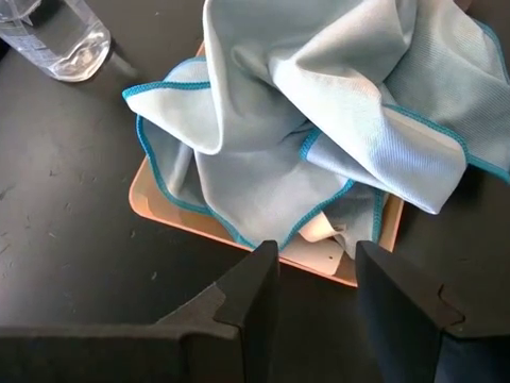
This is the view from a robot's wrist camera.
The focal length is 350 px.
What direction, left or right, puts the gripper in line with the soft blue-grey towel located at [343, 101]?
Right.
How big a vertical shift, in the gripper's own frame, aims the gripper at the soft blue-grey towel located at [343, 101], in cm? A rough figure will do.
Up: 4 cm.
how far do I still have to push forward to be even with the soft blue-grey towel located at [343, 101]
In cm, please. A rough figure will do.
9 cm.
